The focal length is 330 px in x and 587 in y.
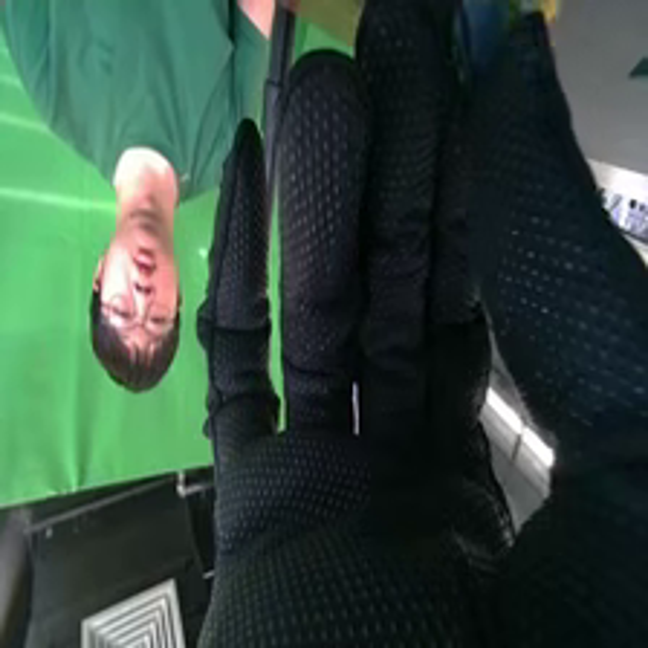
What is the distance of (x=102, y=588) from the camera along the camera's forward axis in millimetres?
2313

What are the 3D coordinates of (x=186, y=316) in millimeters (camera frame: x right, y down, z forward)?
(-555, -11, 1287)

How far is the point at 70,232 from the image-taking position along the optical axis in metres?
1.06

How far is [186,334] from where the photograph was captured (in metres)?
1.30

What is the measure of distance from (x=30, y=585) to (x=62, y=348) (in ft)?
6.20

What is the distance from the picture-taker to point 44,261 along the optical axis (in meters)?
1.04

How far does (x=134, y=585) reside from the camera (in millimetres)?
2353

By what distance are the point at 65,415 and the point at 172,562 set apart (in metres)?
1.58

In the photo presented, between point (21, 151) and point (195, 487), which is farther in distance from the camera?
point (195, 487)

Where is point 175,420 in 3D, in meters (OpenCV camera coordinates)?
(-0.656, 0.240, 1.403)

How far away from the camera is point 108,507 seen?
2.67 metres

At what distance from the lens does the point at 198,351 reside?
4.402ft

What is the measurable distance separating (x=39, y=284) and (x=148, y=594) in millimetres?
1642

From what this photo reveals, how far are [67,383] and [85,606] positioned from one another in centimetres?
163.0

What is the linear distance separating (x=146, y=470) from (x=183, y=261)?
58.5 centimetres

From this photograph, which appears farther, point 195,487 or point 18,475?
point 195,487

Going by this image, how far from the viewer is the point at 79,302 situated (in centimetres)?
112.0

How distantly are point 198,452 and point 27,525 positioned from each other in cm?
203.5

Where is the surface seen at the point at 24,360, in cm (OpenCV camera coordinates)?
(-100.3, 7.1, 107.4)

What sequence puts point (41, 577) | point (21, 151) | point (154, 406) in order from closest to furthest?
point (21, 151), point (154, 406), point (41, 577)

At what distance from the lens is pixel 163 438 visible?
1.41m

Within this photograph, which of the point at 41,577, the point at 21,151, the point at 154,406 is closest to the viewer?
the point at 21,151

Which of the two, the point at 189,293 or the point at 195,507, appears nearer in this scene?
the point at 189,293
